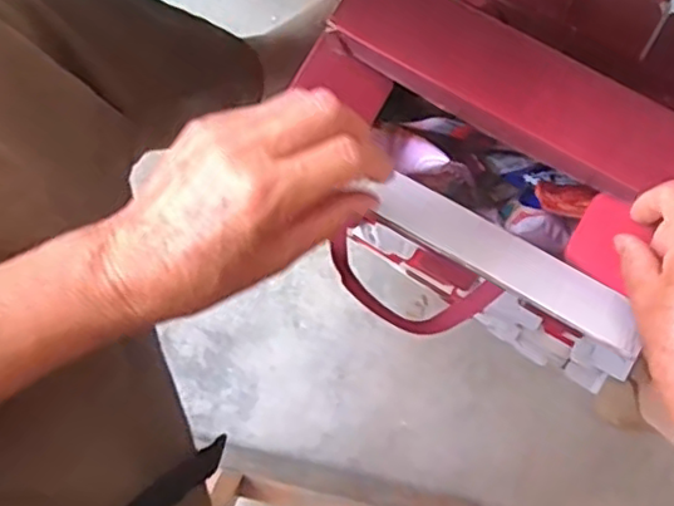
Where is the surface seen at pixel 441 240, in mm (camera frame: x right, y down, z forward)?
(56, -7, 386)

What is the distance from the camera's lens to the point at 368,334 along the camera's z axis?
761 millimetres

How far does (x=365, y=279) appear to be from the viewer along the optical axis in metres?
0.776

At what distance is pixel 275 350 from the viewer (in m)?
0.769

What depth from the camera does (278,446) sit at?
760mm

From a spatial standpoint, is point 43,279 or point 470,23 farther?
point 470,23

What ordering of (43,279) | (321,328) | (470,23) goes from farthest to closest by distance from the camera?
(321,328), (470,23), (43,279)

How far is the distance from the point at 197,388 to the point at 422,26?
469 millimetres

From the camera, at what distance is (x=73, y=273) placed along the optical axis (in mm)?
343

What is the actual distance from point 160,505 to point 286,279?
1.206 ft

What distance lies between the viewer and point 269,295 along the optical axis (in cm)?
76.5

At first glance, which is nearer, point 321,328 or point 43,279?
point 43,279

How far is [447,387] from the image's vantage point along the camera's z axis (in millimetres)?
753

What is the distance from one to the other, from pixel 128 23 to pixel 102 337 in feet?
1.017

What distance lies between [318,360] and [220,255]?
44.5 cm

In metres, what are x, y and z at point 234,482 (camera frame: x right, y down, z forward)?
(-0.087, 0.203, 0.715)

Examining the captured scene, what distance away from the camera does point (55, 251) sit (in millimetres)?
351

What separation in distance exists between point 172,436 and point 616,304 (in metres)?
0.266

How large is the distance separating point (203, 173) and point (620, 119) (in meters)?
0.255

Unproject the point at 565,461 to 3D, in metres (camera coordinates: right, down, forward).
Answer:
(0.233, 0.211, 0.739)

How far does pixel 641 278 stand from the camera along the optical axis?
1.286 feet

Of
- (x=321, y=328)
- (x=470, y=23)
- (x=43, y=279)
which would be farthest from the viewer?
(x=321, y=328)
